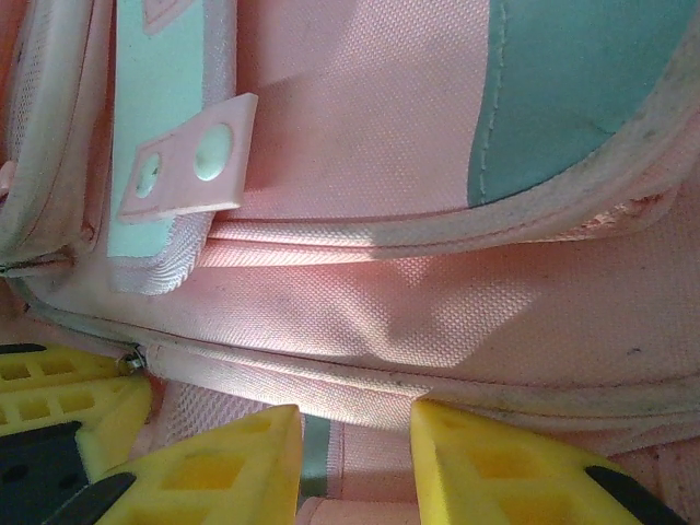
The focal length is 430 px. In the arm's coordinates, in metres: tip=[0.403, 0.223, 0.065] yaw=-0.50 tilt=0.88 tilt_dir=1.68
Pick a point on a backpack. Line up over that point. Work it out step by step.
Backpack: pixel (383, 306)
Where the gripper would land: (366, 423)
Offset right in the image ≈ 0.009 m
Offset up in the image ≈ 0.025 m
Image right, in the arm's axes = (cos(yaw), sin(yaw)) = (cos(-0.50), sin(-0.50)) = (0.878, -0.479)
Image up, in the arm's axes = (-sin(yaw), cos(yaw)) = (0.479, 0.878)
Move = offset right · image right + offset up · image up = 0.009 · (0.878, -0.479) + 0.025 · (0.479, 0.878) = (0.020, 0.018) m
Goal = tip + move = (0.403, 0.223) + (0.020, 0.018) = (0.423, 0.241) m
Distance to move = √(0.020² + 0.018²) = 0.027 m
Lined up to begin with (within 0.02 m)? 0.027 ≥ 0.02, so no
